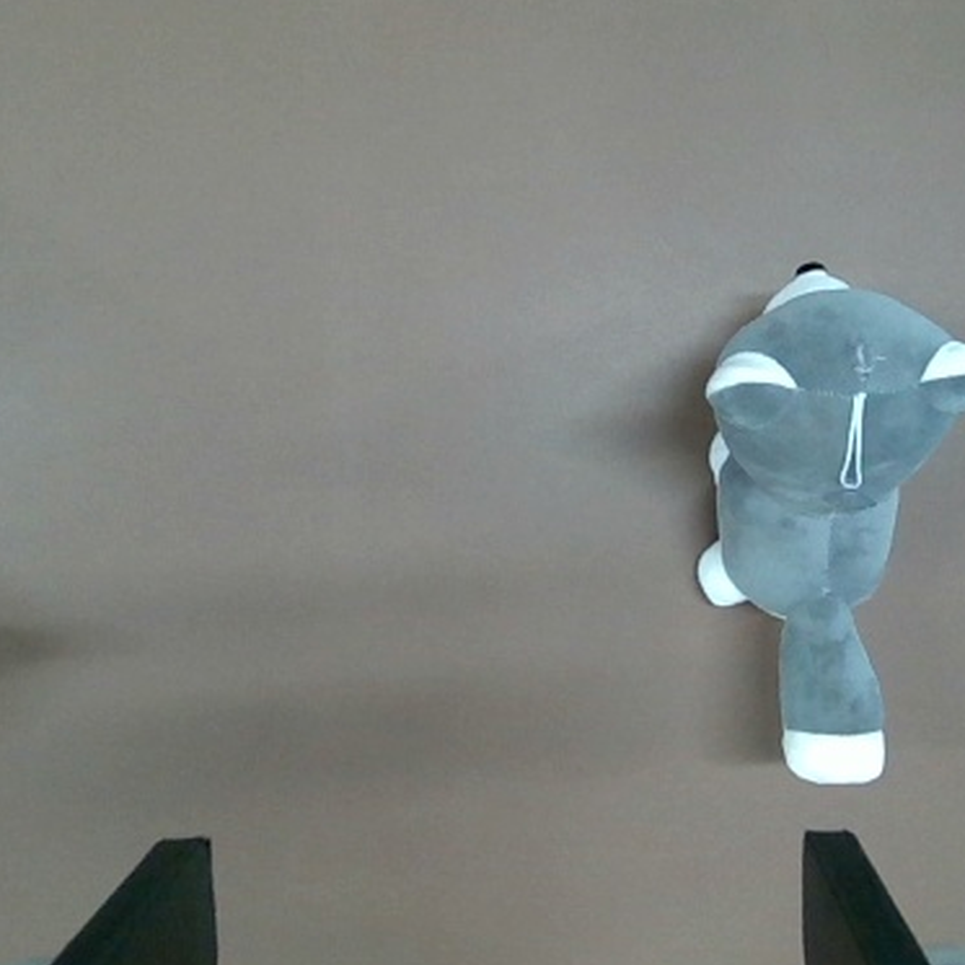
how far in front of the tool tip is the grey-and-white plush at x=829, y=498, along the approach
No need to be exact. Tell me briefly.
Around 33 centimeters forward.
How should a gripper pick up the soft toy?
Close gently around the middle of its body, since it is soft and will squash easily.
Lateral offset, tool tip to the grey-and-white plush at x=829, y=498? No need to be exact. Tell me briefly.
About 14 centimeters to the right, I think.
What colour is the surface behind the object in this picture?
Greyish brown
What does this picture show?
A grey-and-white stuffed animal with a tail lies on a plain greyish-brown surface, with two dark gripper fingers at the bottom edge.
